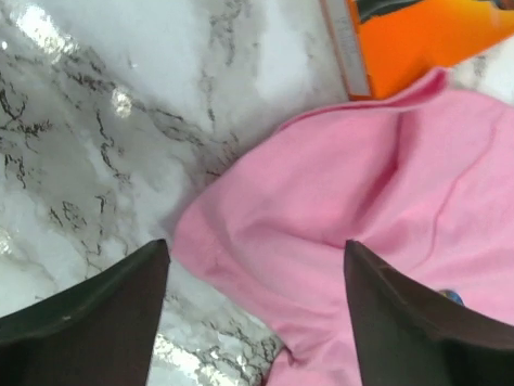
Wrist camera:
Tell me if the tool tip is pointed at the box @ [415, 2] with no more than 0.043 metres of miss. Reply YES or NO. NO
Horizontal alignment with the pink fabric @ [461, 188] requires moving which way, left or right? Right
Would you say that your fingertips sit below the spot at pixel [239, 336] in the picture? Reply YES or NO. NO
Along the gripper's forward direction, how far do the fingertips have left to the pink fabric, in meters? ~0.103 metres
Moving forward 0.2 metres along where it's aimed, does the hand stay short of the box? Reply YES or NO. NO
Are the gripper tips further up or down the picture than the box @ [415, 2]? Down
